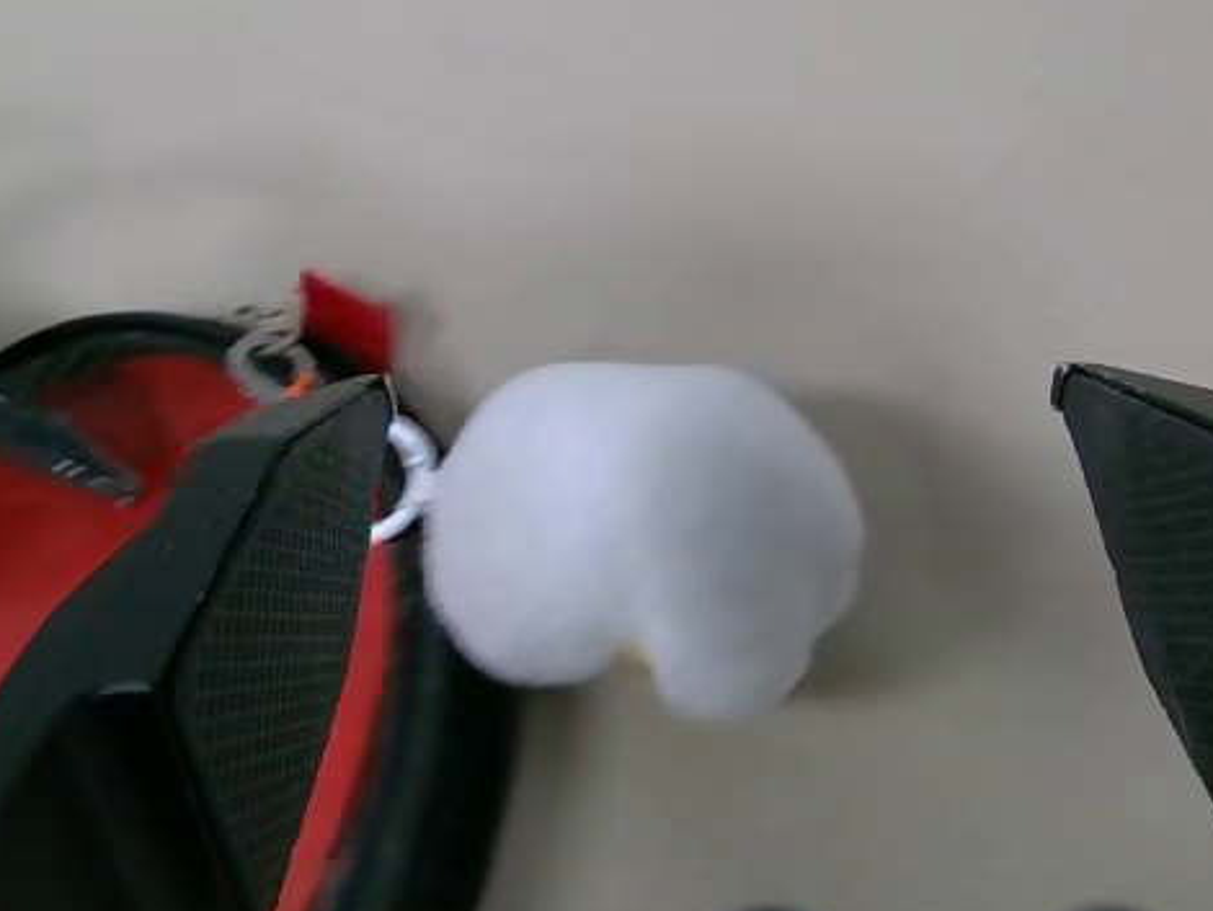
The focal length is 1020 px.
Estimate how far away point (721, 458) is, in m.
0.132
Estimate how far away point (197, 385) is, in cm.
19.3
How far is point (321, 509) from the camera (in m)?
0.084
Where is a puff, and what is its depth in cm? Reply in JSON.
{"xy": [646, 530], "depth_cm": 12.8}
